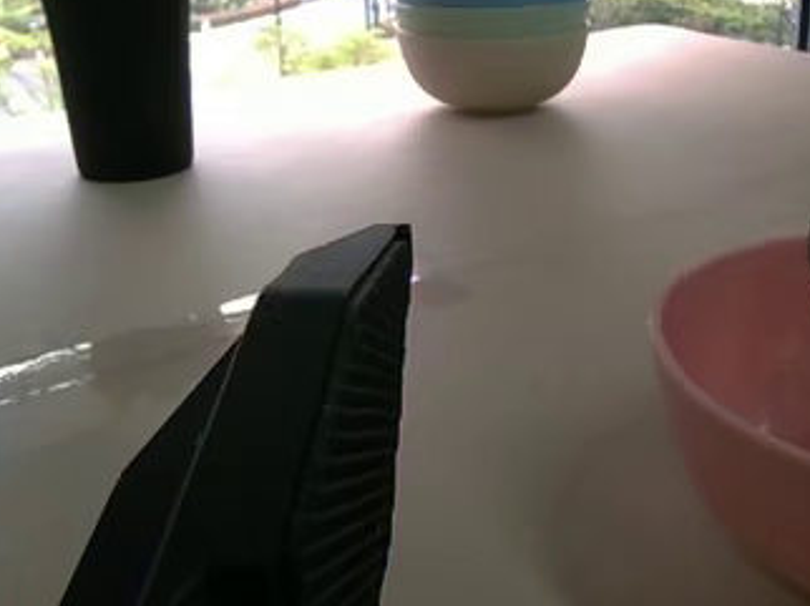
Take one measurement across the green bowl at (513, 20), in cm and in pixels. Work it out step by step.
True size ≈ 11.9 cm
Edge pixels: (398, 22), (584, 19)
Size in the image = √((584 - 398)² + (22 - 19)²) = 186 px
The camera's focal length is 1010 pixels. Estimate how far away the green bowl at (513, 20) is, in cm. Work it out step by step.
Depth = focal length × true size / size in the image = 1010 × 11.9 / 186 = 64.6 cm
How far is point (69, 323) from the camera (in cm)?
37.7
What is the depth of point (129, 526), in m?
0.063
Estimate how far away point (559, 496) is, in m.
0.266
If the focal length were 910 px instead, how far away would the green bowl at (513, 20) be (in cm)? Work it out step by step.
Depth = focal length × true size / size in the image = 910 × 11.9 / 186 = 58.2 cm
